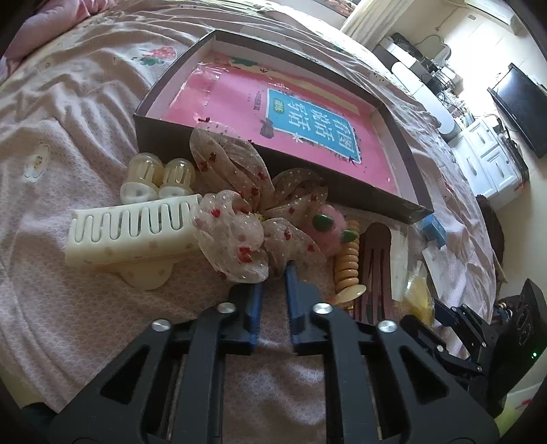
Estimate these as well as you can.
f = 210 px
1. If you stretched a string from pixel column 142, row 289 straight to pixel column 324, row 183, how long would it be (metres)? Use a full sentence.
The 3D distance between pixel column 142, row 289 and pixel column 324, row 183 comes to 0.134 m.
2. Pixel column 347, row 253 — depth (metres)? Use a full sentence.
Along the camera's viewing axis, pixel column 347, row 253 is 0.145 m out.
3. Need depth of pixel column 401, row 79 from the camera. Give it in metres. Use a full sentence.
In this image, the depth of pixel column 401, row 79 is roughly 1.466 m.
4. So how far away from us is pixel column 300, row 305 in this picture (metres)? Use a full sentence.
From where the picture was taken, pixel column 300, row 305 is about 0.082 m away.
